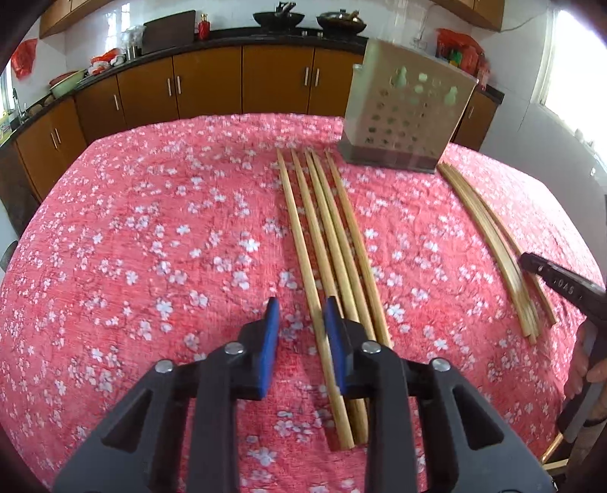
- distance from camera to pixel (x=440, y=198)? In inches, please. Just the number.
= 8.9
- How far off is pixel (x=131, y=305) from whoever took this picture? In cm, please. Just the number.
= 11.8
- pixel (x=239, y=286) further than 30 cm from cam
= no
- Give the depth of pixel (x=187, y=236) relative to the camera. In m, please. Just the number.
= 0.158
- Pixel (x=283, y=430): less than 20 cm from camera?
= yes
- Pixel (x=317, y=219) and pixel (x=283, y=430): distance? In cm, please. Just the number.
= 14.4
